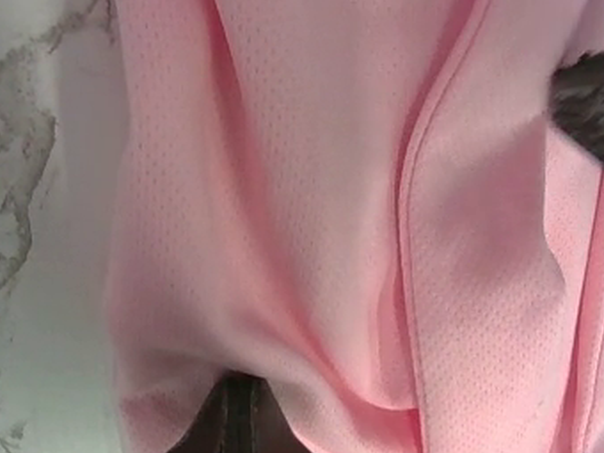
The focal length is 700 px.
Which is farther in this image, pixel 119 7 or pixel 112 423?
pixel 112 423

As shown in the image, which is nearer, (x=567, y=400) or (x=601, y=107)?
(x=601, y=107)

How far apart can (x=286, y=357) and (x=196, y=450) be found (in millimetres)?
41

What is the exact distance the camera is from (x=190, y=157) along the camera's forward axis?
117 mm

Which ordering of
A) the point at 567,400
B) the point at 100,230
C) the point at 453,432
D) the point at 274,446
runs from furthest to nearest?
the point at 567,400
the point at 453,432
the point at 100,230
the point at 274,446

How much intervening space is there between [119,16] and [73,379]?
0.221 feet

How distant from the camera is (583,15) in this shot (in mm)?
143

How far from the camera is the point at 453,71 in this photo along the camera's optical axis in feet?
0.437

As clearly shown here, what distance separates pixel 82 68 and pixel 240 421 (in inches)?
2.43

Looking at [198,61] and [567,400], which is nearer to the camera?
[198,61]

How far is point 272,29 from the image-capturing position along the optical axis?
11.5cm

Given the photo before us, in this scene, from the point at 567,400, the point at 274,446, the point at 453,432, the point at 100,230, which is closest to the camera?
the point at 274,446

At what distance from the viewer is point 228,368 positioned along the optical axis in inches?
5.26

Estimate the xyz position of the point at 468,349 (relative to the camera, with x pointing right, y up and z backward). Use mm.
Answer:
(34, -26, -146)

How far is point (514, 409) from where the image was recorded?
15.7 centimetres

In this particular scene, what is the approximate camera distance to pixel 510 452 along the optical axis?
16.6 centimetres

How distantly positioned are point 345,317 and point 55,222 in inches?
2.28

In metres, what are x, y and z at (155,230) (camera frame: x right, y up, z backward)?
(-0.025, -0.001, -0.119)

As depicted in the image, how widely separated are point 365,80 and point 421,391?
0.065 metres

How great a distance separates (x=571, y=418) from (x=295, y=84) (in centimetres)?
12.9

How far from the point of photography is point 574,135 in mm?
139

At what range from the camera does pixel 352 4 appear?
12.2 centimetres

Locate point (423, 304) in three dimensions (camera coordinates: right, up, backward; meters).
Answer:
(0.024, -0.016, -0.142)
